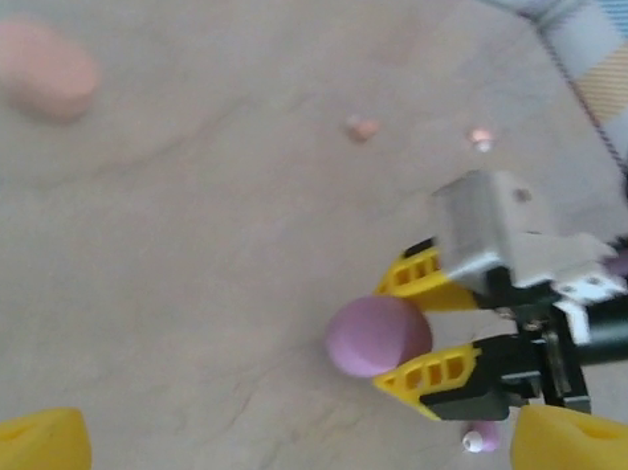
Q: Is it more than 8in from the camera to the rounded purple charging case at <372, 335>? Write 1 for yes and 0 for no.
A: 1
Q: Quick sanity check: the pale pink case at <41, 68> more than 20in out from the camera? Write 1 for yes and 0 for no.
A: 0
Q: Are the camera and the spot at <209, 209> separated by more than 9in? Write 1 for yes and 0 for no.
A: 1
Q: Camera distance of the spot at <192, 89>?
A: 13.9in
